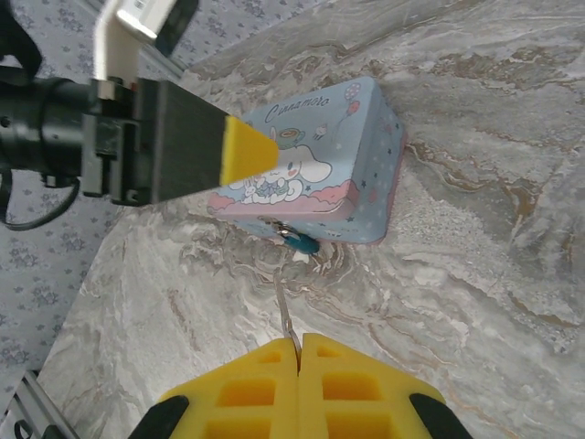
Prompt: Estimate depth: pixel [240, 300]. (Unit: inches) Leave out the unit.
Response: 15.6

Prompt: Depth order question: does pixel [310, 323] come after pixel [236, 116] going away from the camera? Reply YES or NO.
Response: NO

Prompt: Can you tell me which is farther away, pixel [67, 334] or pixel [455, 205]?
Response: pixel [67, 334]

